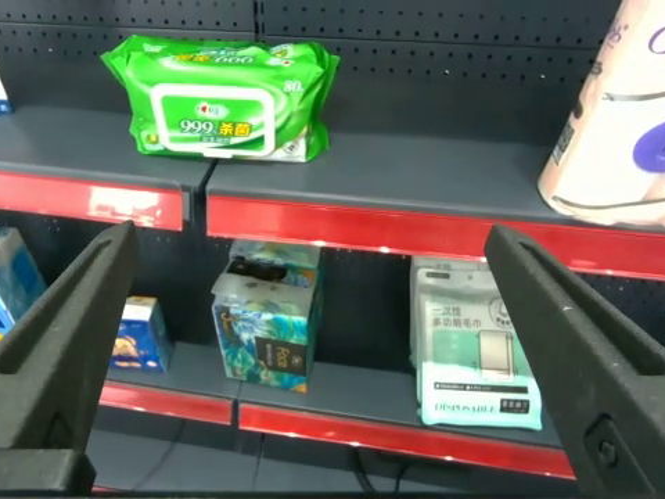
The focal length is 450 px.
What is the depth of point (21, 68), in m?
0.639
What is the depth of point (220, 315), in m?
0.610
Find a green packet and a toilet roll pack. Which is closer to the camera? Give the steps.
Green packet: at (227, 96), depth ≈ 41.1 cm
Toilet roll pack: at (633, 172), depth ≈ 36.1 cm
Comparison: 36.1 < 41.1
Answer: toilet roll pack
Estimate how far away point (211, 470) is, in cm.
92.9
